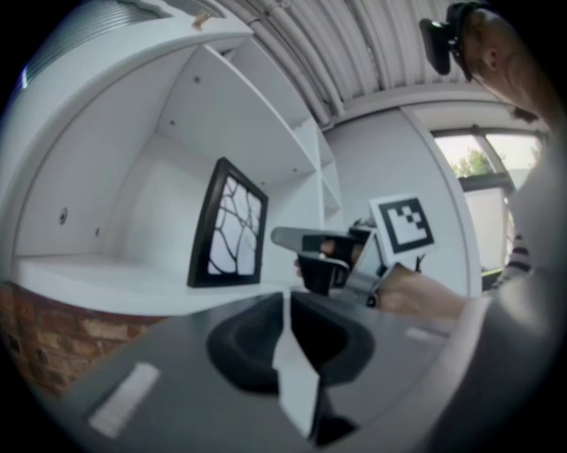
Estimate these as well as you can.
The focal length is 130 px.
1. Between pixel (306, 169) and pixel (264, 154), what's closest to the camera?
pixel (264, 154)
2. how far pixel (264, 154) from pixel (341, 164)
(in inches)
32.5
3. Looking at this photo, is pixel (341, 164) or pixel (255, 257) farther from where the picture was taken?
pixel (341, 164)
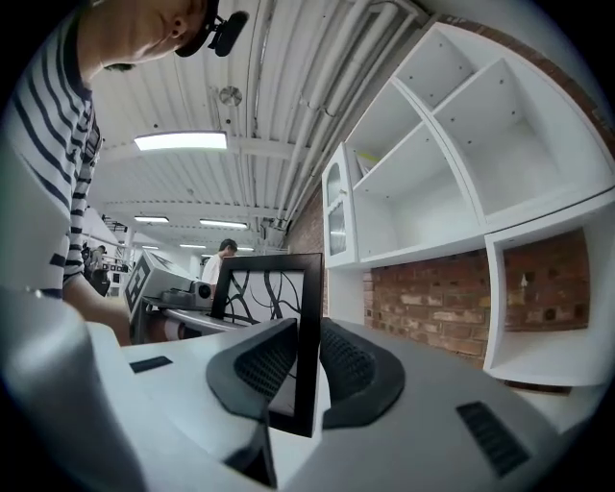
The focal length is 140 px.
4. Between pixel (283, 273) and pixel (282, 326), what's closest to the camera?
pixel (282, 326)
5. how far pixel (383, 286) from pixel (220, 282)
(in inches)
30.7
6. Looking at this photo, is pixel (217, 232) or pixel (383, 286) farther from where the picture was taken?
pixel (217, 232)
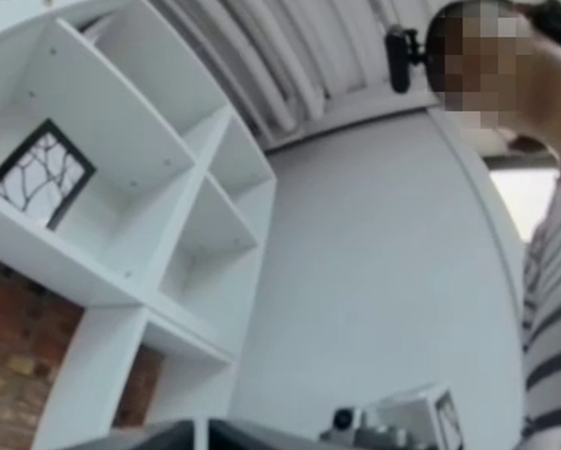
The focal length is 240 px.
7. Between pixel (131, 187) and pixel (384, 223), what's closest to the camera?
pixel (131, 187)
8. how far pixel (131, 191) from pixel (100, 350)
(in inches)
16.1
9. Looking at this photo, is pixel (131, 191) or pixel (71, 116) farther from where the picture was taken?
pixel (131, 191)
